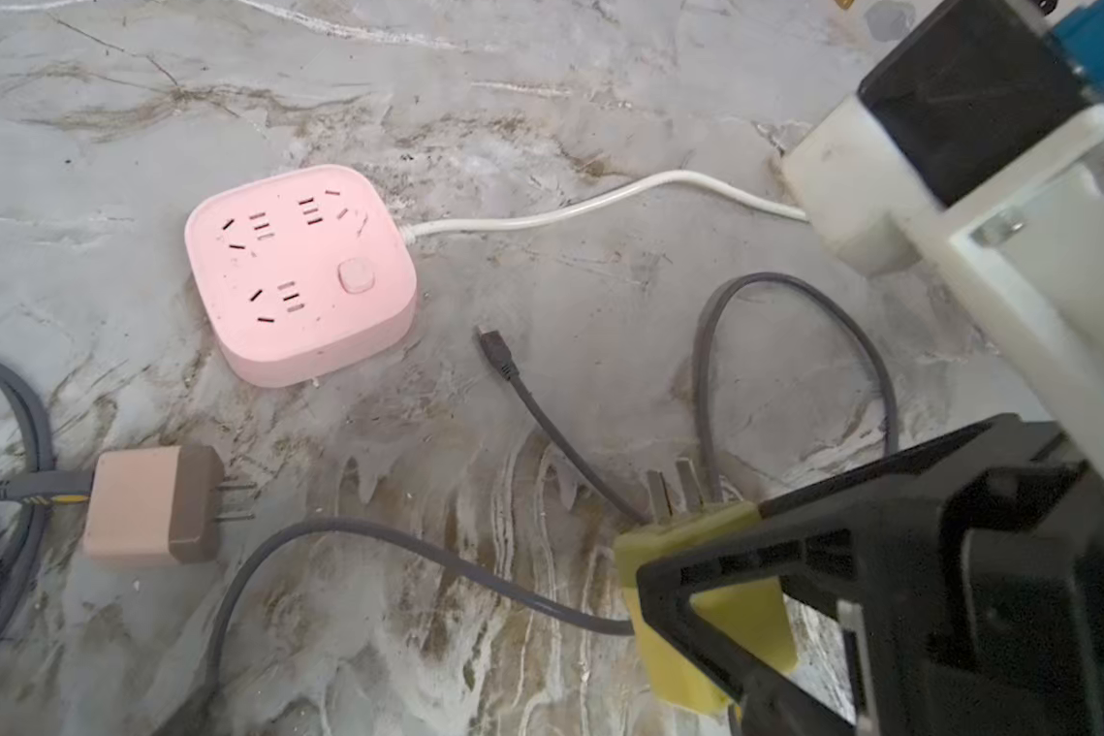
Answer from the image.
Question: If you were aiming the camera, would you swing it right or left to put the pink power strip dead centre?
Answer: left

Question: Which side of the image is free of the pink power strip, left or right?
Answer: right

